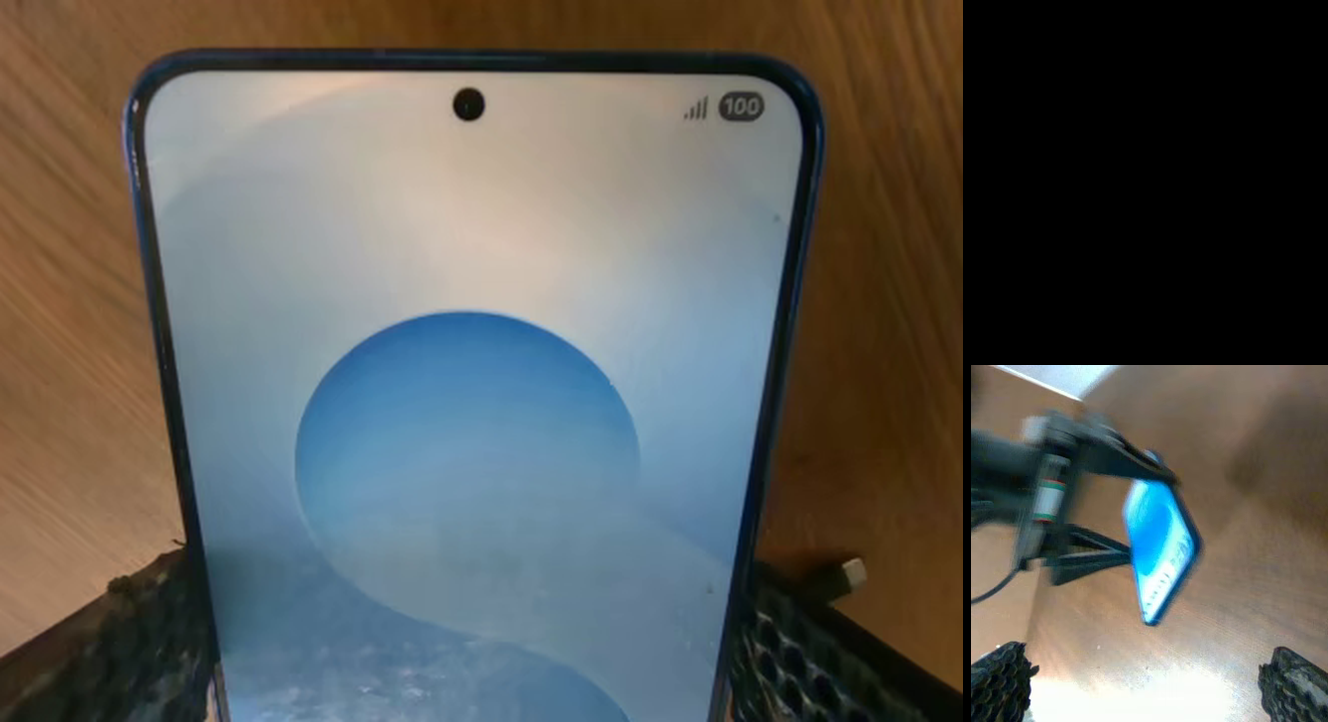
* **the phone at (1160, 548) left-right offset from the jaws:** Right: 0.7 centimeters.
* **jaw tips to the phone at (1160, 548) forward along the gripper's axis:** 13.0 centimeters.
